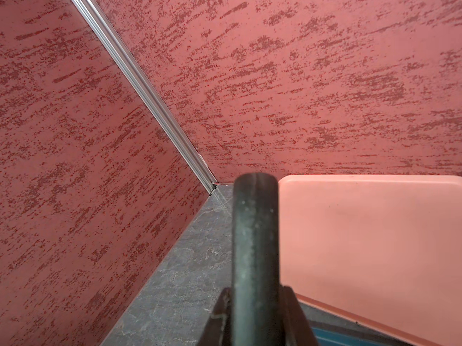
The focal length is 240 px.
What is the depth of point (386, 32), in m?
0.320
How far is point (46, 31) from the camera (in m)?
0.502
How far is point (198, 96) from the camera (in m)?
0.592
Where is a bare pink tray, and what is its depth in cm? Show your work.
Location: (384, 261)
Endpoints: (387, 175), (387, 334)
Span in the image = 334 - 175 = 159 px
Physical span: about 26.5 cm
Distance = focal length * physical span / span in the image = 240 * 26.5 / 159 = 40.0 cm
